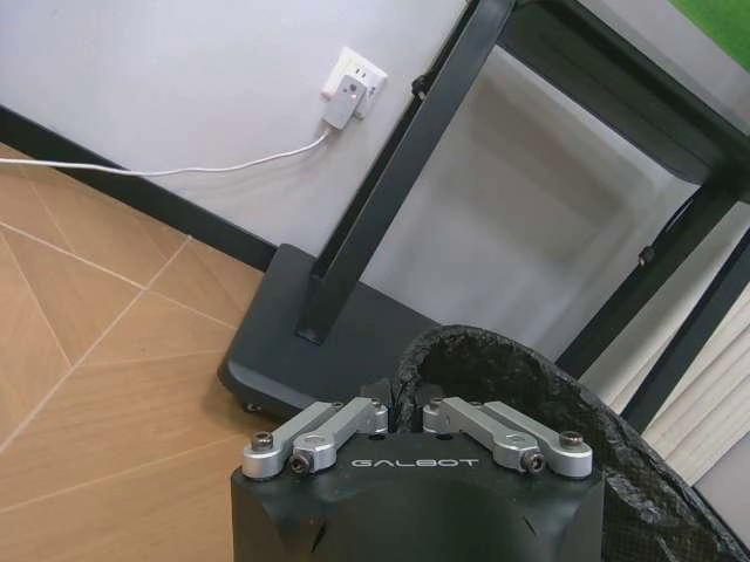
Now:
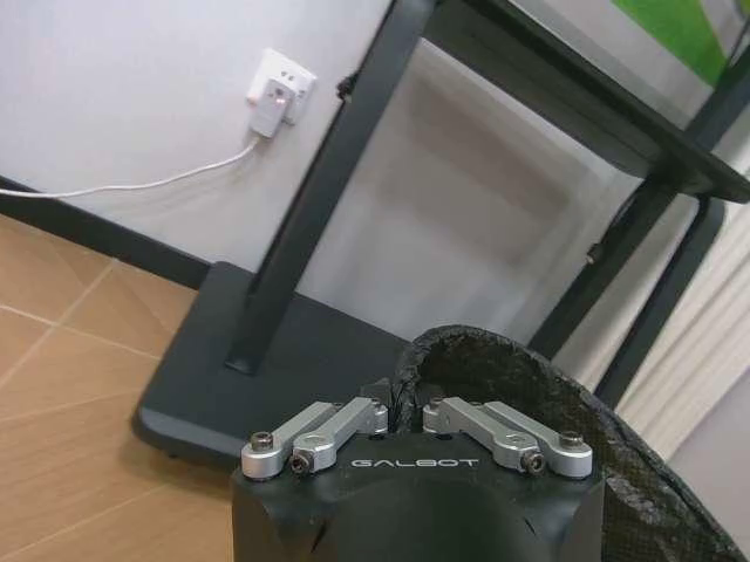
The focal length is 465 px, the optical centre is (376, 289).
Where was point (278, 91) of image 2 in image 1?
[352, 87]
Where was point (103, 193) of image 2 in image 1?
[185, 175]
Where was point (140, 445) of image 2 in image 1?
[219, 398]
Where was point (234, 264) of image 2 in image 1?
[299, 248]
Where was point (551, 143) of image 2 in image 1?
[608, 147]
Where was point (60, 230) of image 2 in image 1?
[144, 206]
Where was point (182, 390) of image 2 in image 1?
[261, 351]
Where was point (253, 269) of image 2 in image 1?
[316, 254]
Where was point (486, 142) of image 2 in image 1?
[544, 143]
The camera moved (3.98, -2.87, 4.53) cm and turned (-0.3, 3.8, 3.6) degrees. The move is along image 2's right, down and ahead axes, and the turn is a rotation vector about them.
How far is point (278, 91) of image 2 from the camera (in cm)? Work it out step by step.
In image 1: (352, 87)
Lens distortion: small
With the camera's turn undone = (352, 87) rotated by (0.3, -3.8, -3.6) degrees = (308, 86)
Disparity in x = 308 - 278 = 30 px
Pixels from centre = 308 - 376 = -68 px
Depth = (focal length * move right - pixels from centre * move ahead) / disparity = (465 * 3.98 - (-68) * 4.53) / 30 = (1850.7 - (-308.04)) / 30 = 2158.74 / 30 = 72.0 cm
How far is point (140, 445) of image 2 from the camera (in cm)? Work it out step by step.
In image 1: (219, 398)
Lens distortion: small
With the camera's turn undone = (219, 398) rotated by (0.3, -3.8, -3.6) degrees = (191, 409)
Disparity in x = 191 - 140 = 51 px
Pixels from centre = 191 - 376 = -185 px
Depth = (focal length * move right - pixels from centre * move ahead) / disparity = (465 * 3.98 - (-185) * 4.53) / 51 = (1850.7 - (-838.05)) / 51 = 2688.75 / 51 = 52.7 cm
